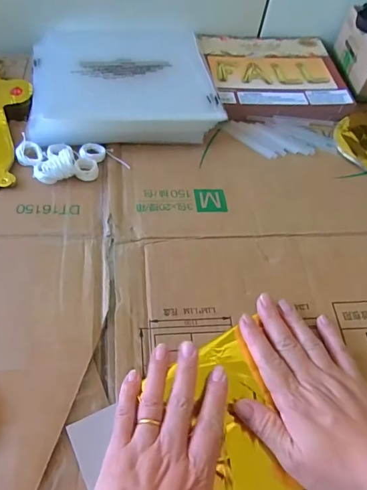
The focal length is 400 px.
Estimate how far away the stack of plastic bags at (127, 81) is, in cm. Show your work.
Endpoints: (27, 119), (227, 117)
True span ≈ 26.3 cm
Span in the image = √((227 − 27)² + (119 − 117)²) = 200 px
Distance from the camera = focal length × true span / span in the image = 400 × 26.3 / 200 = 52.6 cm
